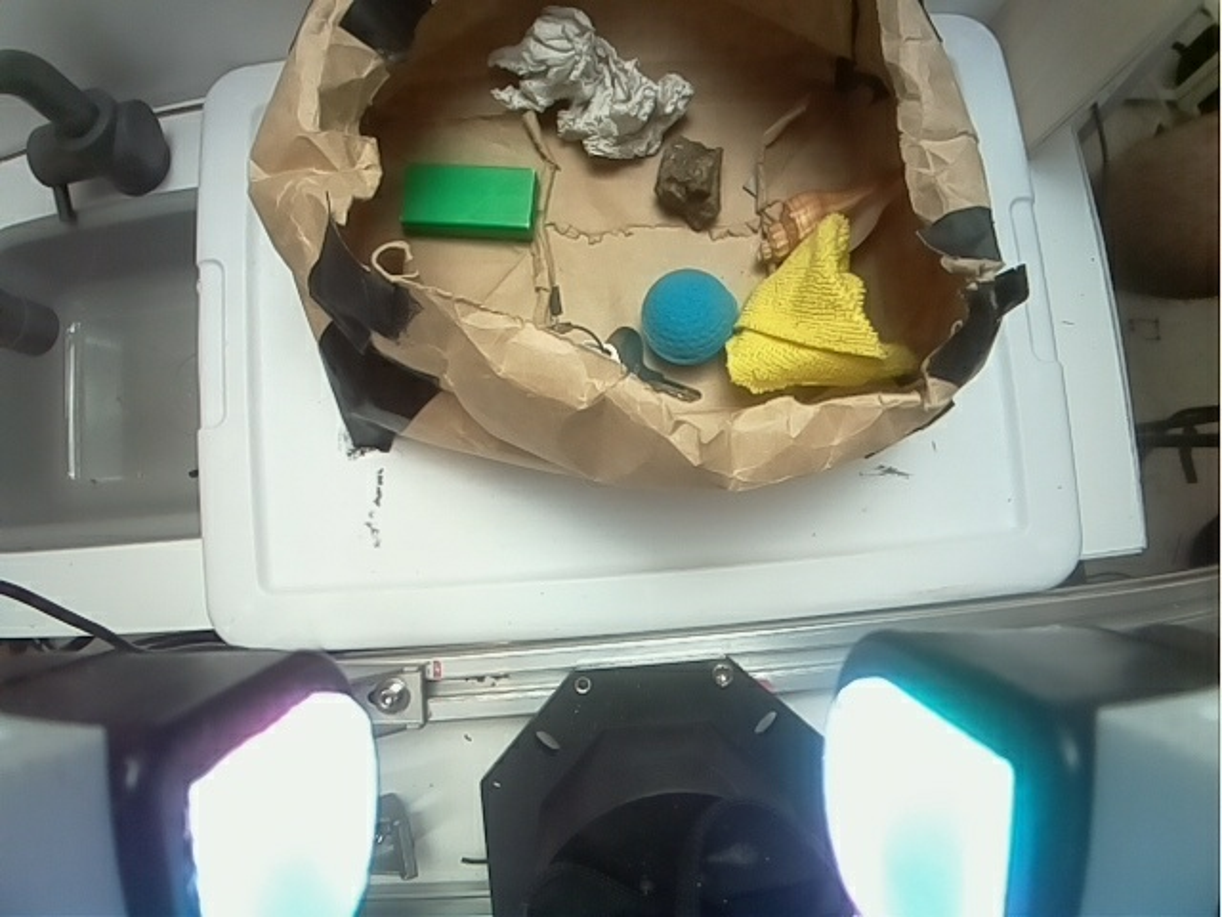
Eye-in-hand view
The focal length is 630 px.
1. From this photo, how wide is the green block?
around 34 millimetres
2. I'd like the distance from the camera to the green block.
around 294 millimetres
3. What's the end-to-end length of the green block?
around 65 millimetres
